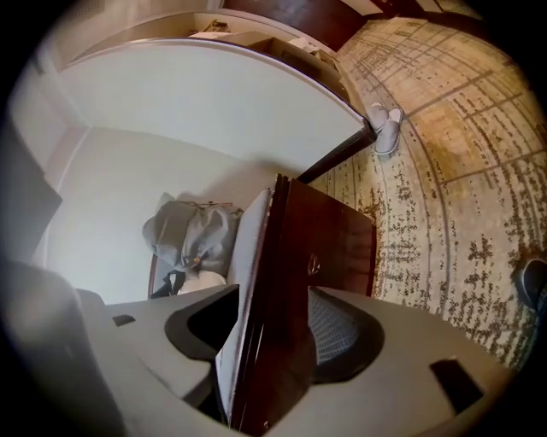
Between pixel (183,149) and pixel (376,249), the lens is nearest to pixel (376,249).
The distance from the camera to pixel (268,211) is 25.5 cm.
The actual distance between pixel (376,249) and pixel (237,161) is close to 100.0 cm.
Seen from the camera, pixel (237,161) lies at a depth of 90.2 cm.
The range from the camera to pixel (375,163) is 49.2 cm.
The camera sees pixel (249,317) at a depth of 20.6 cm.
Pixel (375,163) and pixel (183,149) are 119.0 cm apart.
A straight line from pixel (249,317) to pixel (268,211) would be 20.7 cm long.
